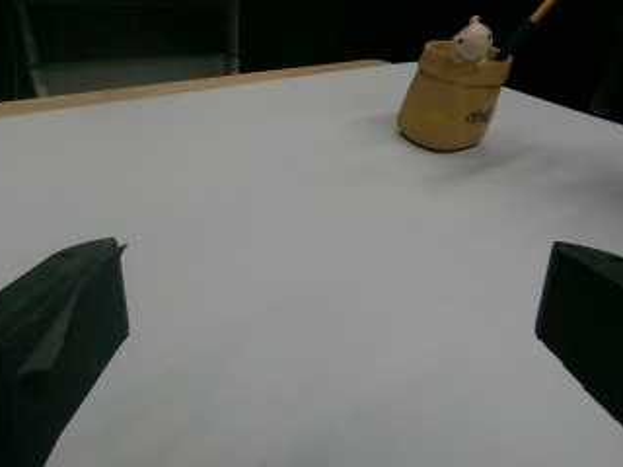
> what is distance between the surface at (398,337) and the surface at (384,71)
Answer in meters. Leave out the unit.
0.503
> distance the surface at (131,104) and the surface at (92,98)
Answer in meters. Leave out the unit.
0.086
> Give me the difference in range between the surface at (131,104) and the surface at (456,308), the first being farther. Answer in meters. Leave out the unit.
0.179
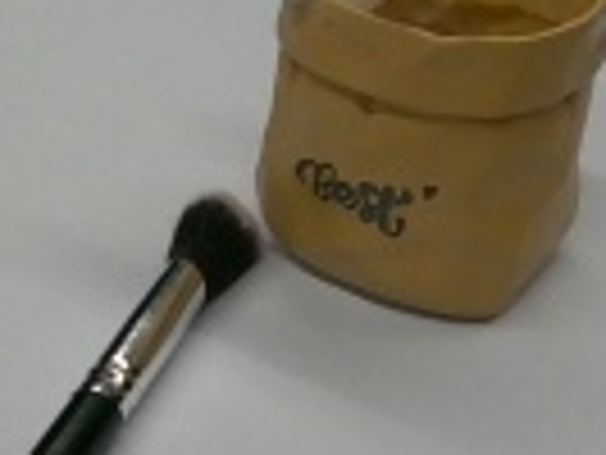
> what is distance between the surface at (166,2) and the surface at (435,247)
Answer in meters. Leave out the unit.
0.238
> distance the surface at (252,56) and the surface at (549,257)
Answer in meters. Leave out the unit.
0.169
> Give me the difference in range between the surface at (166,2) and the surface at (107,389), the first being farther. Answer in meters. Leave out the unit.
0.216
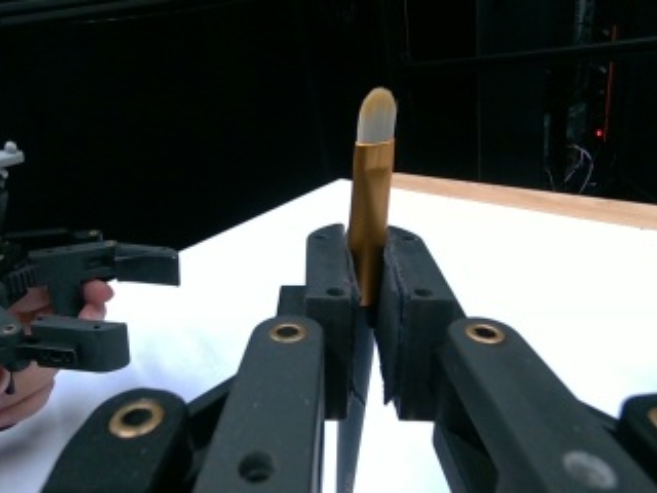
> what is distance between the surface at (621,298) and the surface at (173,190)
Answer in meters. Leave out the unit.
1.078
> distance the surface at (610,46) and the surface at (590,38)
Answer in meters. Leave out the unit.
0.967
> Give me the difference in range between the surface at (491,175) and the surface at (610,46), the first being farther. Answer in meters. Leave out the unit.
0.533
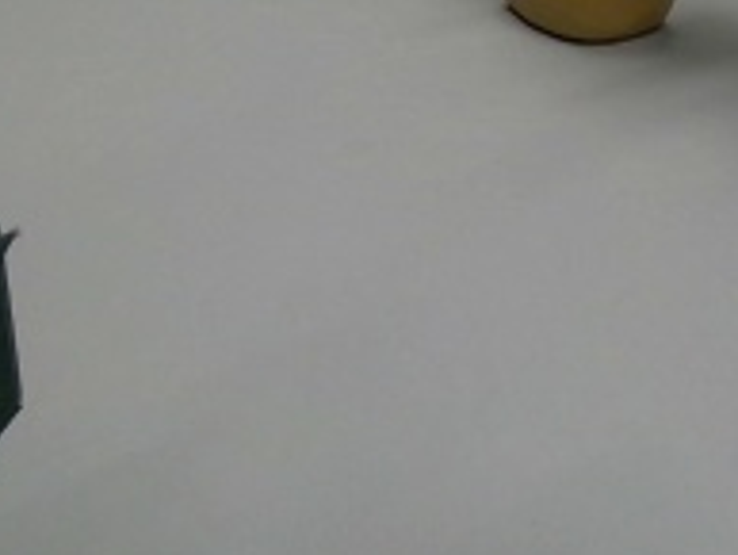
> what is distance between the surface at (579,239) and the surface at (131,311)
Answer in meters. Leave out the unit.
0.138
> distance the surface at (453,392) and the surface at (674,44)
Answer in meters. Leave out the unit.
0.262
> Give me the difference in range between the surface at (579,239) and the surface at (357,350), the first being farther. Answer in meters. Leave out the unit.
0.049
